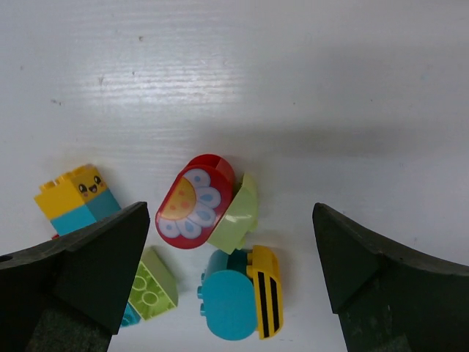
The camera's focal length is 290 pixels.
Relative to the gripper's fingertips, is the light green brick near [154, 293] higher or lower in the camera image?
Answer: lower
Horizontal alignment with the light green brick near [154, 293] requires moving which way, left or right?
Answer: left
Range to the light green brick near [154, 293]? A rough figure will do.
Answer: 220 mm
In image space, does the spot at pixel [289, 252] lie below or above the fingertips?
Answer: below
